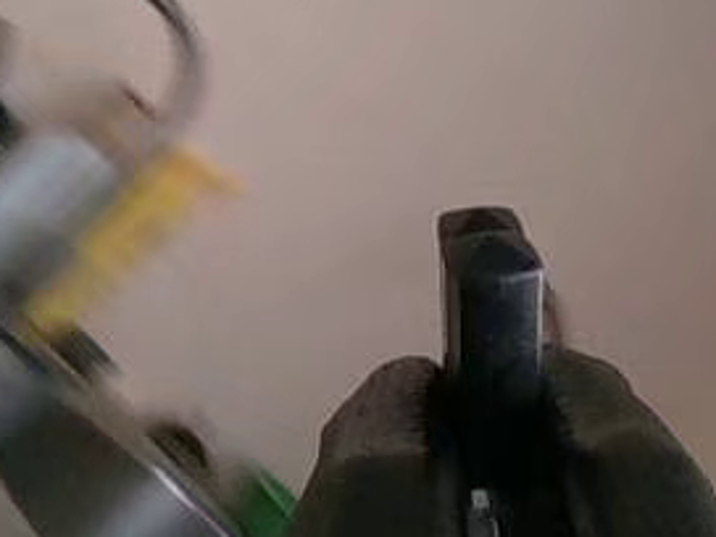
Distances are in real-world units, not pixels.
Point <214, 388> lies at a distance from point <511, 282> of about 87 cm.
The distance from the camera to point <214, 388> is 94 cm.
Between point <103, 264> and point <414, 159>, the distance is 28 cm.
